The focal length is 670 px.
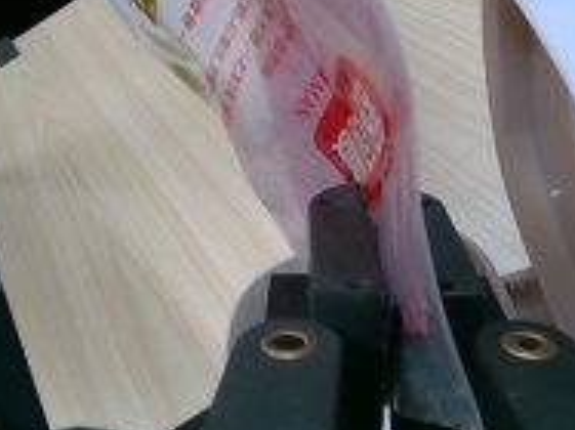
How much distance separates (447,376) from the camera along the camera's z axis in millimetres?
76

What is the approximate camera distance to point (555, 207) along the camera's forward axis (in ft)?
0.496

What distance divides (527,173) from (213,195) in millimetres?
238

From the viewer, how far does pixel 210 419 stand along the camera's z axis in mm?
62

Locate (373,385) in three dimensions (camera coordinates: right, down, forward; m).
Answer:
(0.011, 0.021, 0.081)

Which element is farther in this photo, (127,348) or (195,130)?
(195,130)

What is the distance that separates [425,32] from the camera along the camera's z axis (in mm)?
397

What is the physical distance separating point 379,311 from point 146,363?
0.262m

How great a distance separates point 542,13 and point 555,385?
6.2 centimetres

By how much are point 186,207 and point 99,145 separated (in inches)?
4.13

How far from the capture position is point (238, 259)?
0.341 meters

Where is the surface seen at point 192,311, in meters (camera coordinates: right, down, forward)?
(-0.046, 0.047, 0.331)

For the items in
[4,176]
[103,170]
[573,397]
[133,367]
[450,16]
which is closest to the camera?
[573,397]

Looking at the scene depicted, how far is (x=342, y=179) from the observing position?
0.129m

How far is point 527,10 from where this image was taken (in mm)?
104

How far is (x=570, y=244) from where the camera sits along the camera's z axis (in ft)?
0.474

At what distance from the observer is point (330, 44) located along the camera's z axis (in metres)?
0.109

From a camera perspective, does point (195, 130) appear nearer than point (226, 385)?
No

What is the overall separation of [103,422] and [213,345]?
0.200 ft

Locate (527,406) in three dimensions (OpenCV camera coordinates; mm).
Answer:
(23, 18, 62)

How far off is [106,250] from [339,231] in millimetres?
307

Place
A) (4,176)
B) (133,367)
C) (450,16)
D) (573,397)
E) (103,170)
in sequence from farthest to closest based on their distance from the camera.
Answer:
(4,176) > (103,170) > (450,16) > (133,367) > (573,397)

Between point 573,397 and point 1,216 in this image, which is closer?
point 573,397
